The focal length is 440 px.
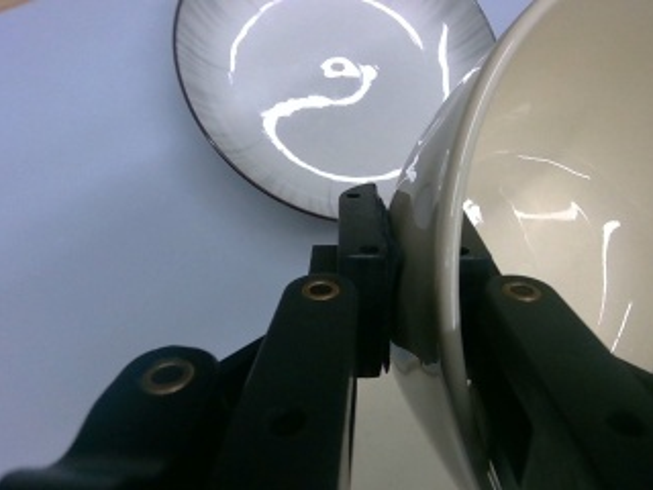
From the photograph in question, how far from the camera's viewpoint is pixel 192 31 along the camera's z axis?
0.229 metres

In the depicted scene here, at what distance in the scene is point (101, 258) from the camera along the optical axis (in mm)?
225

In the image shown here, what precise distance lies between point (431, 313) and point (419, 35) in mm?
245

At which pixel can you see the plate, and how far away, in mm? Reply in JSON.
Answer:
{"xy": [309, 92], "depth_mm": 256}

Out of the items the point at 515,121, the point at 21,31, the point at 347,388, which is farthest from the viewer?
the point at 21,31

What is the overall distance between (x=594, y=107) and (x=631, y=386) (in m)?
0.103

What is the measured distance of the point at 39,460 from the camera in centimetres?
20.5

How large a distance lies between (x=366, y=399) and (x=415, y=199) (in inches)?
6.76

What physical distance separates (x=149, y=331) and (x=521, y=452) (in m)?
0.198

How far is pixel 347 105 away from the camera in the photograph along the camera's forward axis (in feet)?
0.852

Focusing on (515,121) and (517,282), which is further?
(515,121)

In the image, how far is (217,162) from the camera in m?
0.244

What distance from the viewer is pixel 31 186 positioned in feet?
0.741

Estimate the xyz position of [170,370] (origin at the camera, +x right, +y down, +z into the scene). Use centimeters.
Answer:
(-2.1, 1.7, 6.3)

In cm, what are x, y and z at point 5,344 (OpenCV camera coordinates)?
(-14.4, 4.5, 21.1)

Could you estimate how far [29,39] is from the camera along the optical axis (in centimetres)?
23.9

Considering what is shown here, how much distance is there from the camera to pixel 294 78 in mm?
256

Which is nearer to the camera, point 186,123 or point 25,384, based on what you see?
point 25,384
